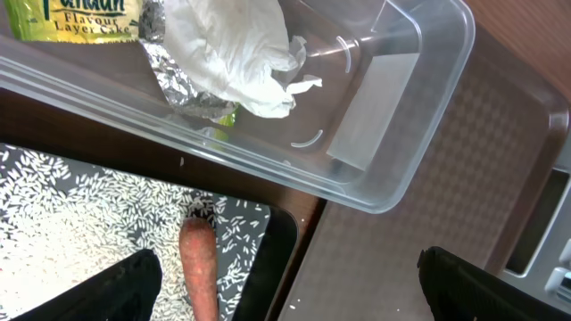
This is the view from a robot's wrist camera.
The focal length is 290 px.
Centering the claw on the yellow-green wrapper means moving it 123 mm left and 72 mm up.
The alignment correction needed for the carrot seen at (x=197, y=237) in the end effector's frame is 65 mm left and 71 mm down.
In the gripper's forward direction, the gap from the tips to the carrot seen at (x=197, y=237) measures 94 mm.
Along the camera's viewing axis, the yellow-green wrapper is 170 mm out.
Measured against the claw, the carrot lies left.
